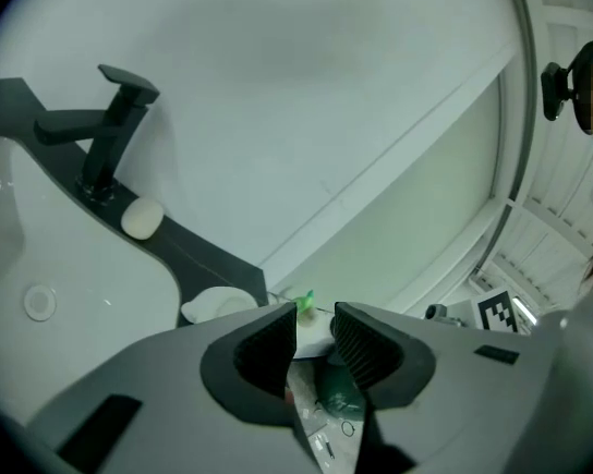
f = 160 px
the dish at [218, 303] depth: 18.6 cm
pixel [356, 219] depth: 65.0 cm
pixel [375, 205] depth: 63.1 cm
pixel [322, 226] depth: 40.4 cm
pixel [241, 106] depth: 21.0 cm
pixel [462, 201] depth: 90.1 cm
